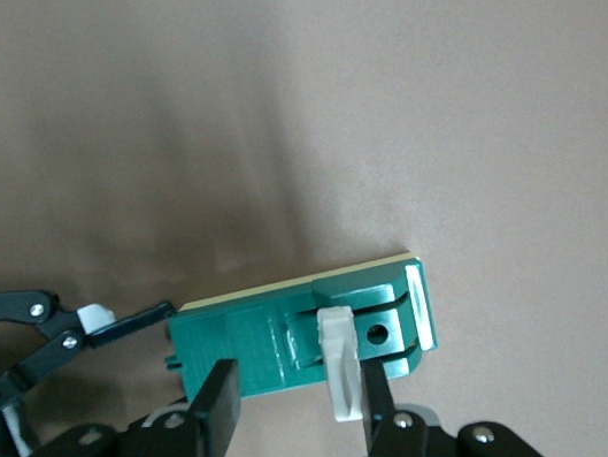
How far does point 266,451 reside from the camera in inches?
9.40

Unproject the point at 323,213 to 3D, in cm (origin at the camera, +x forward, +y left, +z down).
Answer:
(22.8, -1.0, -0.8)

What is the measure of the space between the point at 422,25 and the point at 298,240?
12.4 cm

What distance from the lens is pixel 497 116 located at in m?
0.22

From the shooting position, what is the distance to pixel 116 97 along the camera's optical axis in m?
0.22

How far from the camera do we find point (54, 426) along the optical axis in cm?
23.8

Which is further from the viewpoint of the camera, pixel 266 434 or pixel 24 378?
pixel 266 434

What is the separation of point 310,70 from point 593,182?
15.8 cm

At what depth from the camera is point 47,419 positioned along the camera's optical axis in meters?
0.24

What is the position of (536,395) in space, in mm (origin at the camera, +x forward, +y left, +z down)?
(236, -127, 91)

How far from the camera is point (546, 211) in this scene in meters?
0.23

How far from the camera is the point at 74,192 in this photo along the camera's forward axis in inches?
8.95

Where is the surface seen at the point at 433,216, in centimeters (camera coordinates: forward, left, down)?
(22.8, -6.7, -0.6)

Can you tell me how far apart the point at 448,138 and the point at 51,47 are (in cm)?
20.2

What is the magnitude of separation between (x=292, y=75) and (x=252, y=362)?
0.14m

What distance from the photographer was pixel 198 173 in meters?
0.23

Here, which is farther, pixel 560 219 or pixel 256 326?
pixel 560 219

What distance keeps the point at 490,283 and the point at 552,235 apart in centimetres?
4.2

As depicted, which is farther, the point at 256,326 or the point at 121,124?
the point at 121,124

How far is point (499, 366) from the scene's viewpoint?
23.5 cm

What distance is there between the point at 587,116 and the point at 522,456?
193 mm
